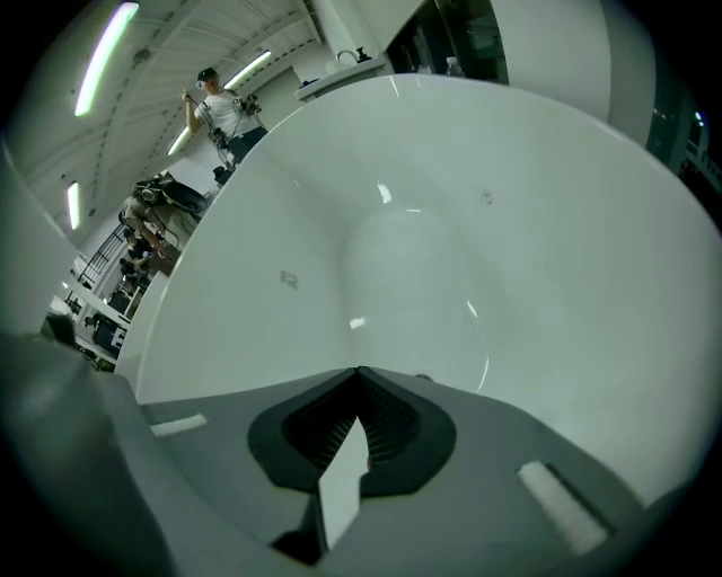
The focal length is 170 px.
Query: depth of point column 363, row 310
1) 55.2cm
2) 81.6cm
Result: 1)
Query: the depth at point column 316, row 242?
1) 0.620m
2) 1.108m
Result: 1)
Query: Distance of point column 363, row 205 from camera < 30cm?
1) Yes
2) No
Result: 2)
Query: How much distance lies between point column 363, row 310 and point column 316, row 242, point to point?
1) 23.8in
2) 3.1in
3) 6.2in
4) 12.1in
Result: 4)
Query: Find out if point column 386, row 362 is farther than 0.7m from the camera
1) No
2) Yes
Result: 1)
